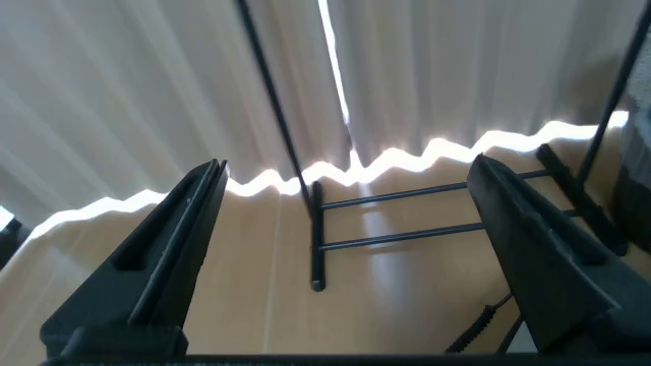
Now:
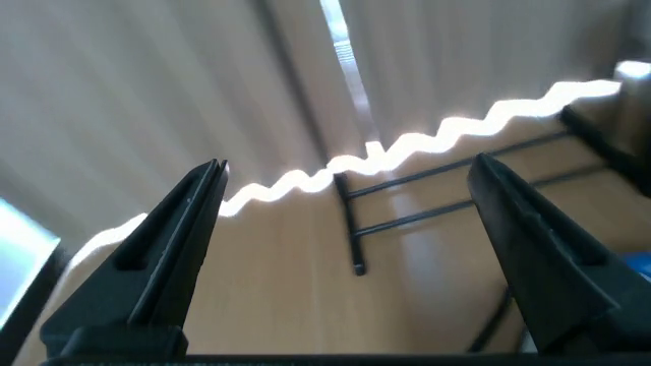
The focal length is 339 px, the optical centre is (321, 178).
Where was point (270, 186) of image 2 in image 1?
[244, 183]
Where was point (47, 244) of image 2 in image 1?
[4, 216]
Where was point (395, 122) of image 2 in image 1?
[377, 136]
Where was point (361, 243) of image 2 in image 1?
[325, 258]
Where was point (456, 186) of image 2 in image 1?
[430, 212]
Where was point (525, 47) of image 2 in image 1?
[515, 79]
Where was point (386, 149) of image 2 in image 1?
[366, 164]
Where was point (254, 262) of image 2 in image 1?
[216, 262]
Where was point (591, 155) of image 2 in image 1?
[561, 197]
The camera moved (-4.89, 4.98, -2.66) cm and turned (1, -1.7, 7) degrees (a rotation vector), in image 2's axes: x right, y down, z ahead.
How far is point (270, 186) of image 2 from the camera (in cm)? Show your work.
In image 1: (244, 183)
Lens distortion: small
Corrected for the turn = (244, 183) rotated by (-1, 1.7, -7) degrees = (256, 198)
Parallax in x = 256 - 270 = -14 px
Pixels from centre = 256 - 321 = -65 px
Depth = (focal length * move right - pixels from centre * move ahead) / parallax = (339 * (-4.89) - (-65) * (-2.66)) / (-14) = (-1657.71 - 172.9) / (-14) = -1830.61 / (-14) = 130.8 cm
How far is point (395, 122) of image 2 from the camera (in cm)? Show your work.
In image 1: (377, 136)
Lens distortion: small
Corrected for the turn = (377, 136) rotated by (-1, 1.7, -7) degrees = (382, 135)
Parallax in x = 382 - 395 = -13 px
Pixels from centre = 382 - 321 = 61 px
Depth = (focal length * move right - pixels from centre * move ahead) / parallax = (339 * (-4.89) - 61 * (-2.66)) / (-13) = (-1657.71 - (-162.26)) / (-13) = -1495.45 / (-13) = 115.0 cm
